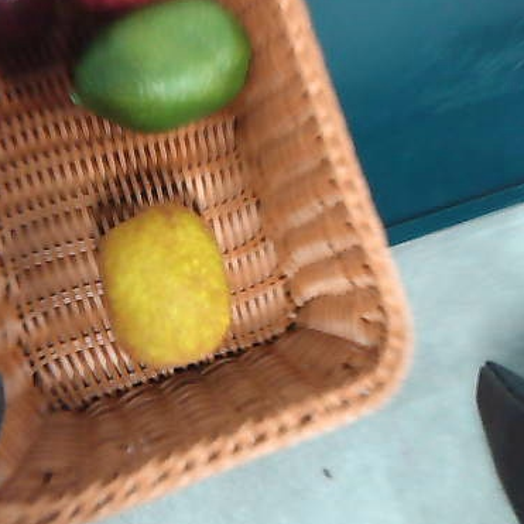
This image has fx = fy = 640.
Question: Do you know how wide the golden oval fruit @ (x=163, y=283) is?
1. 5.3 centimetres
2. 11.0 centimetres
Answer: 1.

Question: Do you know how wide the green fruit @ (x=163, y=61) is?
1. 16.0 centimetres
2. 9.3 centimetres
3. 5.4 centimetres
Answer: 3.

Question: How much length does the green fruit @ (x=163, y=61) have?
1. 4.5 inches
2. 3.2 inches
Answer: 2.

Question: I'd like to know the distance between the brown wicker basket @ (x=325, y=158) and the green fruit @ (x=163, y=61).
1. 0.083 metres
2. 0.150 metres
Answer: 1.

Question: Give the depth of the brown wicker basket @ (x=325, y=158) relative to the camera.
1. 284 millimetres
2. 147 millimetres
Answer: 1.

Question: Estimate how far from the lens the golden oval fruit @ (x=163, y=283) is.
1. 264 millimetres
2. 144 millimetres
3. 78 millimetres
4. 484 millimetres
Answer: 1.

